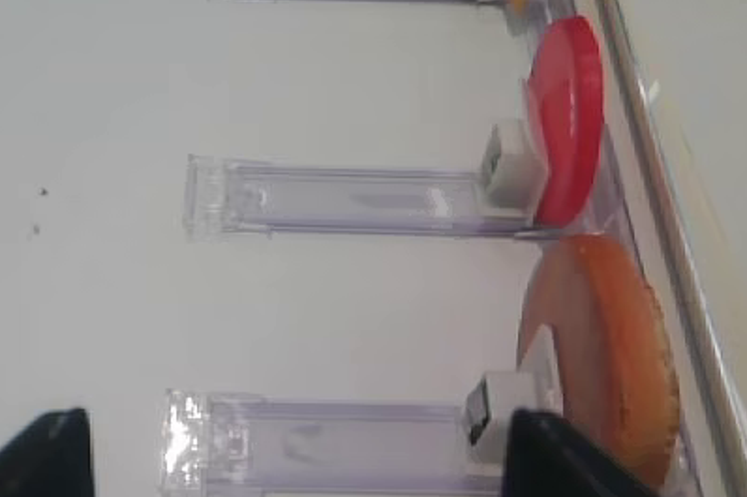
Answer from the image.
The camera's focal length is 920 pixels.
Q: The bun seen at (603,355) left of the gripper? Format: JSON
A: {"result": false}
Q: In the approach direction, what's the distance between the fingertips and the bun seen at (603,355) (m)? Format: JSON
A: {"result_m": 0.122}
